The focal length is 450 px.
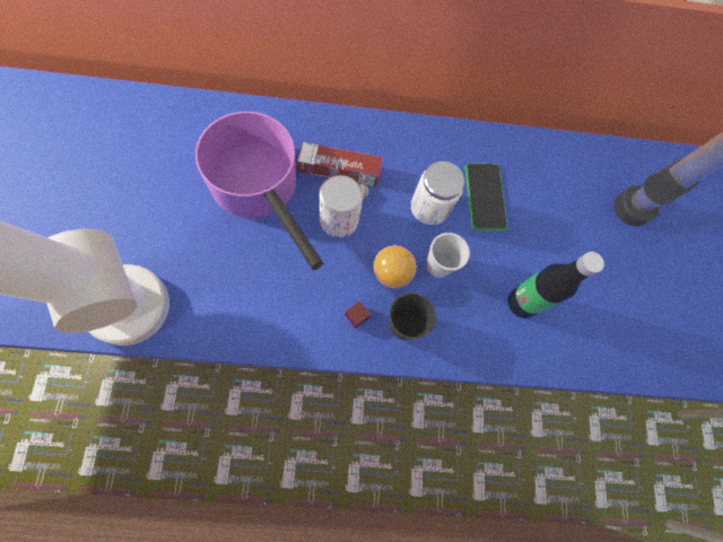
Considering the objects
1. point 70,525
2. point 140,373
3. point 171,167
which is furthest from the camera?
point 140,373

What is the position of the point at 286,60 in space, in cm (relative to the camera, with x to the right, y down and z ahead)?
(-16.6, -46.5, 99.8)

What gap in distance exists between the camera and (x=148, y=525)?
1.11 metres

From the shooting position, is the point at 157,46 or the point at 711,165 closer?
the point at 711,165

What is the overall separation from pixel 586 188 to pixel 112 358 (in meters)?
1.55

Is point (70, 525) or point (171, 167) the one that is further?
point (70, 525)

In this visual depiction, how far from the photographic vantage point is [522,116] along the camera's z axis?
112.3 centimetres

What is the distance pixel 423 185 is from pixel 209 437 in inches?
46.60

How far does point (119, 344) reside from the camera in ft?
2.47

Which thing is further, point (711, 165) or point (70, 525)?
point (70, 525)

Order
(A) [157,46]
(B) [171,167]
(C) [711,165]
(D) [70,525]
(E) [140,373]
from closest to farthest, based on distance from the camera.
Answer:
(C) [711,165] < (B) [171,167] < (A) [157,46] < (D) [70,525] < (E) [140,373]

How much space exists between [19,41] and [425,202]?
3.180 feet

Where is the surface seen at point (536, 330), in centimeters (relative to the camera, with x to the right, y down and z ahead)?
(32.2, 10.9, 83.2)

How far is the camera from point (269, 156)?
89.4 centimetres

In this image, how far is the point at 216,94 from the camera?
933 millimetres

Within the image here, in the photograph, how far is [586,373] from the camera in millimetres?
815

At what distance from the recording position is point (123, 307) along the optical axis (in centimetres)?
63.7

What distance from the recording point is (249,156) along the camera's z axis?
2.919 ft

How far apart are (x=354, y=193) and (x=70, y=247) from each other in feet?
1.37

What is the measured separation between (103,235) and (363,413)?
115.1 centimetres

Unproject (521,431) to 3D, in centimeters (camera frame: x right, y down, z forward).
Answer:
(56.8, 57.2, 160.6)

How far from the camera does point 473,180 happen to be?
0.91 meters

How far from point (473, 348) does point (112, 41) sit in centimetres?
99.3
